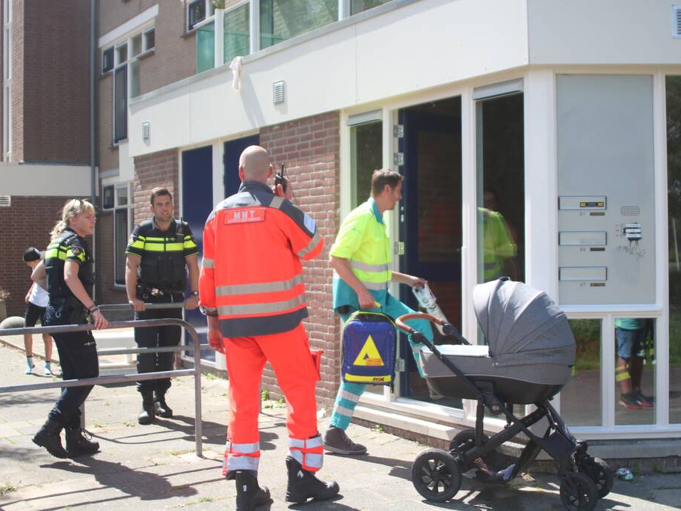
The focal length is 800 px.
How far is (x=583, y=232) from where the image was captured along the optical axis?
5.78 m

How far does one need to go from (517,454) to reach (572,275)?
135 centimetres

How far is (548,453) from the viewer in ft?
15.3

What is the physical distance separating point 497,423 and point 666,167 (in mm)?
2247

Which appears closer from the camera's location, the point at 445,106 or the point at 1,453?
the point at 1,453

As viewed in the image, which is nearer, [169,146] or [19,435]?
[19,435]

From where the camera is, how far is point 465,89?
6.24m

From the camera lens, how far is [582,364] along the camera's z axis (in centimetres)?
580

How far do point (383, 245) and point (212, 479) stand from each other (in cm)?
210

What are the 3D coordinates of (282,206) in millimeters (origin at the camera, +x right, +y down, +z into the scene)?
(-355, -296, 4875)

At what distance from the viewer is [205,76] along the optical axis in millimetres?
9367

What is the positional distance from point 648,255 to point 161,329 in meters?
4.26

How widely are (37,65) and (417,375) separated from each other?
15959 mm

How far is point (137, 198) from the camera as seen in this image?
11038 millimetres

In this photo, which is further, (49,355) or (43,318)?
(49,355)

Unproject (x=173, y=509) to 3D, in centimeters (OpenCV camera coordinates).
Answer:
(-102, 155, 491)

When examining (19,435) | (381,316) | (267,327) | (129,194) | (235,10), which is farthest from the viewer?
(129,194)

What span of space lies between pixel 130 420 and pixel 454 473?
3.77 meters

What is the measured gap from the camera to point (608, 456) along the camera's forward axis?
558cm

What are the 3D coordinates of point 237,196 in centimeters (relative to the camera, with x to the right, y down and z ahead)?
(-64, -37, 500)

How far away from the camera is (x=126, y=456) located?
6235 mm

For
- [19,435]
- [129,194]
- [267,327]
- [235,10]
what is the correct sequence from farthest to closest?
[129,194] > [235,10] > [19,435] > [267,327]

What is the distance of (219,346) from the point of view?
5168mm
